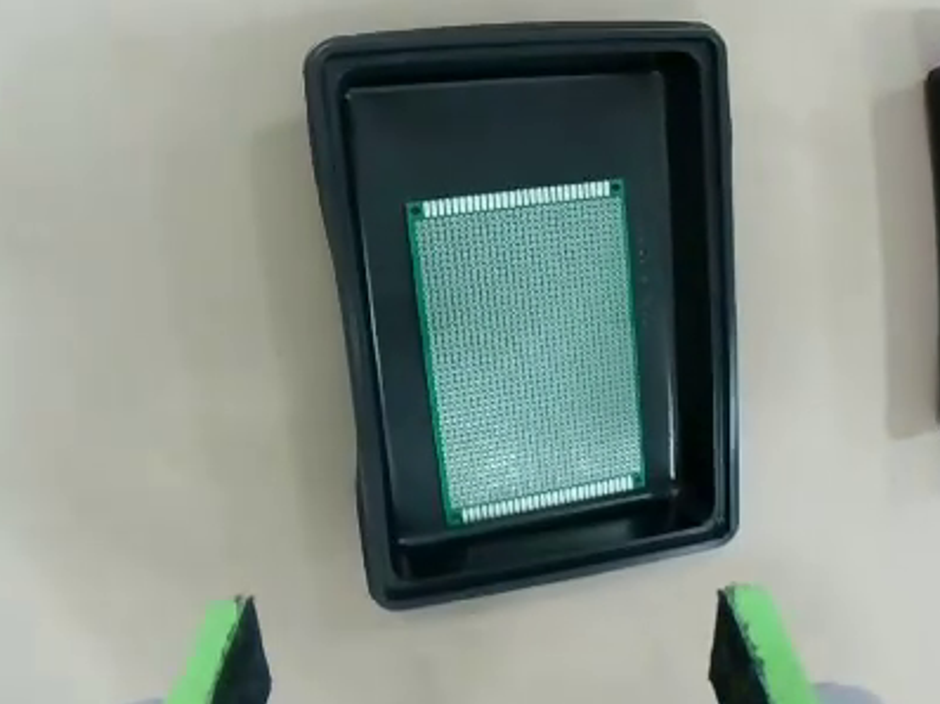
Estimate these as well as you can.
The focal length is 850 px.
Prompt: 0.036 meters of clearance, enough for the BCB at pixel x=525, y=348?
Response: No.

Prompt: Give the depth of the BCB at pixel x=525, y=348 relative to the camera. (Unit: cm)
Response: It's about 30.6 centimeters away.

